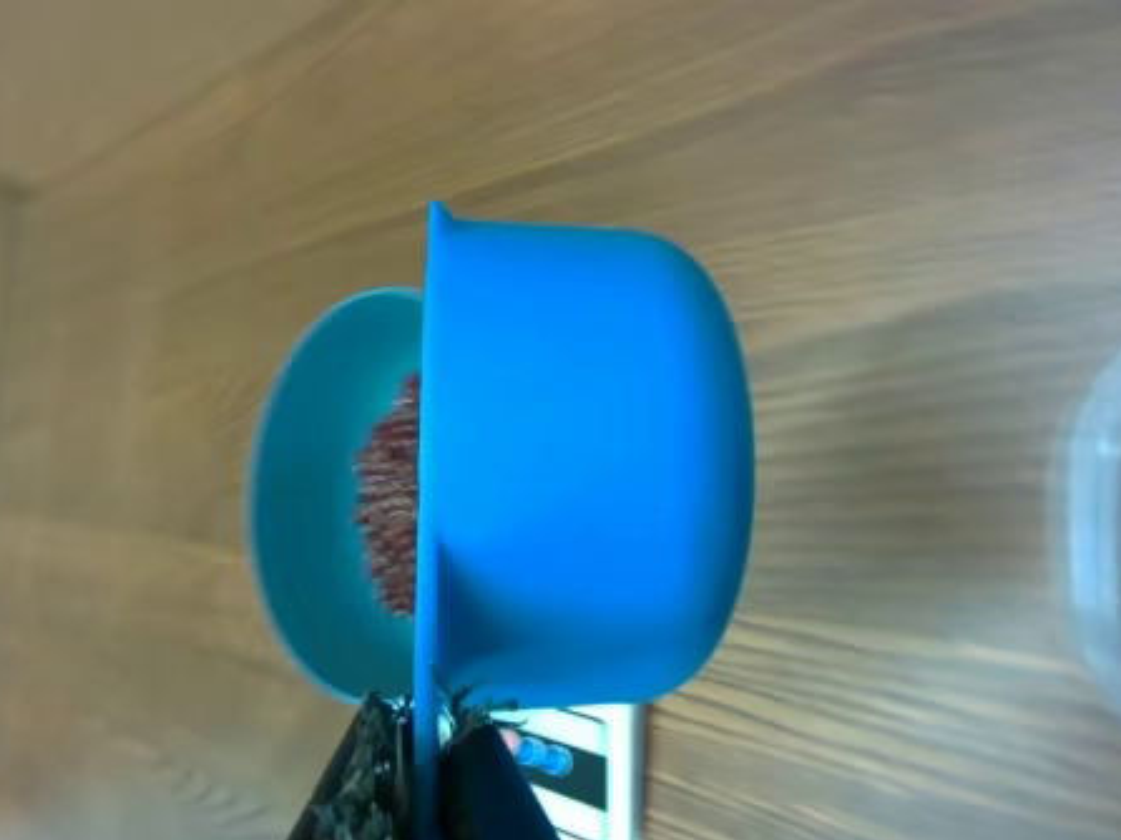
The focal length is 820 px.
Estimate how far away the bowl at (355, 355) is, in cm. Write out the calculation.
True span ≈ 16.4 cm
Opposite edges: (326, 687), (337, 304)
Apparent span = sqrt((337 - 326)^2 + (687 - 304)^2) = 383 px
Distance from the camera = focal length * true span / apparent span = 820 * 16.4 / 383 = 35.1 cm
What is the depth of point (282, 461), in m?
0.40
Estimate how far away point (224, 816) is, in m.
0.55
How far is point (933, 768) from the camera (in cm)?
27.4
